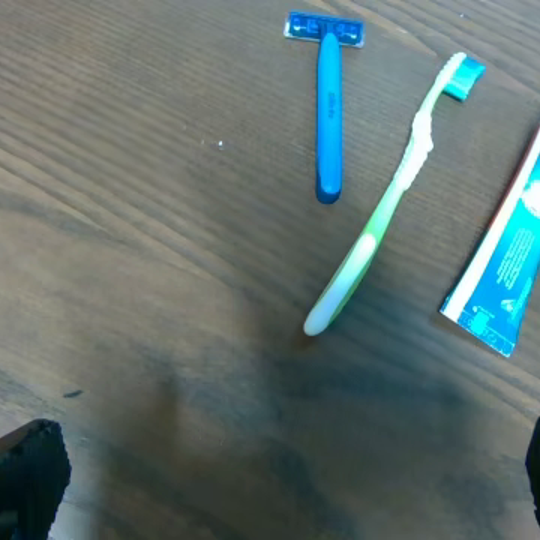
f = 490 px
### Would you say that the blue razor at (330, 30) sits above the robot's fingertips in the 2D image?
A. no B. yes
B

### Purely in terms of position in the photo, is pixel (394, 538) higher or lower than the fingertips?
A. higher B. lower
B

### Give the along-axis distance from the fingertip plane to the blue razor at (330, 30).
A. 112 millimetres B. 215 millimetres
B

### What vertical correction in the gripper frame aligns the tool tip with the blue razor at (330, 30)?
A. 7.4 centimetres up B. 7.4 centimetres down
A

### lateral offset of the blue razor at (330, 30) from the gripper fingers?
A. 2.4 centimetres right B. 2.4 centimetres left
A

